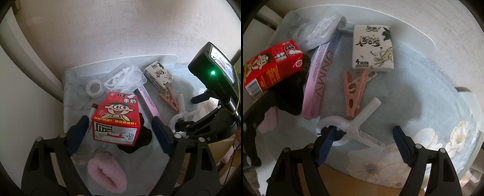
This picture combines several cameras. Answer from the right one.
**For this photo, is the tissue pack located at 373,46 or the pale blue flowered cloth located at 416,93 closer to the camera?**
The tissue pack

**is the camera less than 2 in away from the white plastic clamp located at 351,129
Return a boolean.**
False

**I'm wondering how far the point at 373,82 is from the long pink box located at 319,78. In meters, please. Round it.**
0.07 m

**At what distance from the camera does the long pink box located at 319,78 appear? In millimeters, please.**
102 mm

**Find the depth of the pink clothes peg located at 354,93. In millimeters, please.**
107 mm

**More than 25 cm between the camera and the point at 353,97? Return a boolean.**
False

